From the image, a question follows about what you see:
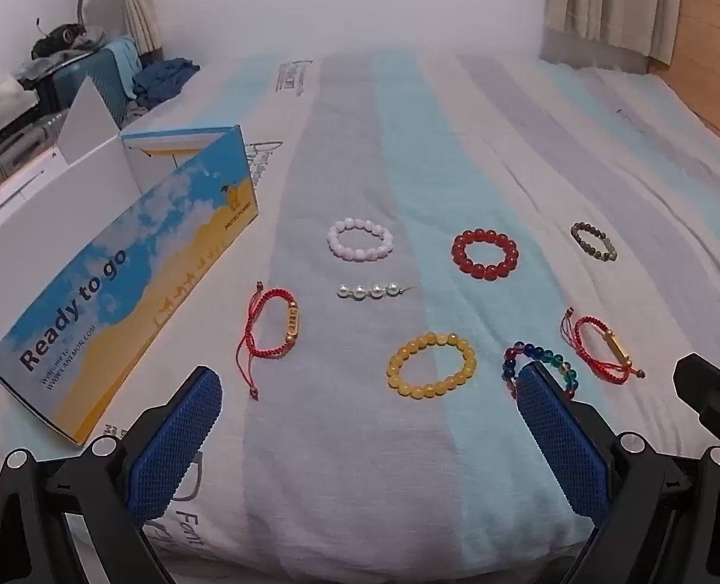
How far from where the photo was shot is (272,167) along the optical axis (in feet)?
1.809

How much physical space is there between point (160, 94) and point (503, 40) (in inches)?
48.33

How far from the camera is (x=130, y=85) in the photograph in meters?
0.887

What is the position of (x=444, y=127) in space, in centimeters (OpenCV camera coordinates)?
(16.8, -32.9, 66.6)

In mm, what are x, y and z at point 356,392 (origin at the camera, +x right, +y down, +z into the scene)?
(-3, 77, 272)

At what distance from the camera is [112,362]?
0.255m

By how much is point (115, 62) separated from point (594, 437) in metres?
1.329

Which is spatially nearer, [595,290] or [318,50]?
[595,290]

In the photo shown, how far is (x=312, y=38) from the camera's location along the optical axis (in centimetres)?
104.2

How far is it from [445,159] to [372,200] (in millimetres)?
183

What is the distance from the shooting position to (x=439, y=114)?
2.363ft

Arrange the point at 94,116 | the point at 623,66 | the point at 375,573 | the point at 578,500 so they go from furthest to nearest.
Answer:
the point at 623,66 > the point at 94,116 > the point at 375,573 > the point at 578,500

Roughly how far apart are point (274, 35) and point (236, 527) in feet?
4.429

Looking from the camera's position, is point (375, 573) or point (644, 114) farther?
point (644, 114)

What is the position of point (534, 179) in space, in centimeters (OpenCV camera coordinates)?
(27.1, -17.2, 50.2)

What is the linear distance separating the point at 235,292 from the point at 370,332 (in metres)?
0.139

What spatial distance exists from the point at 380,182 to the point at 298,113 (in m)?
0.388

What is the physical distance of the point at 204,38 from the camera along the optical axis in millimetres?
993

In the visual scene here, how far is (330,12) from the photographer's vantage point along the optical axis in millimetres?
977

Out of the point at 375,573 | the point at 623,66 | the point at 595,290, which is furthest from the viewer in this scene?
the point at 623,66

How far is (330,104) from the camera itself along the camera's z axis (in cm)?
77.9

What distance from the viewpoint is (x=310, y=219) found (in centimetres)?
43.0

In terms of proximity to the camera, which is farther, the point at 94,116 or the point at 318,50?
the point at 318,50
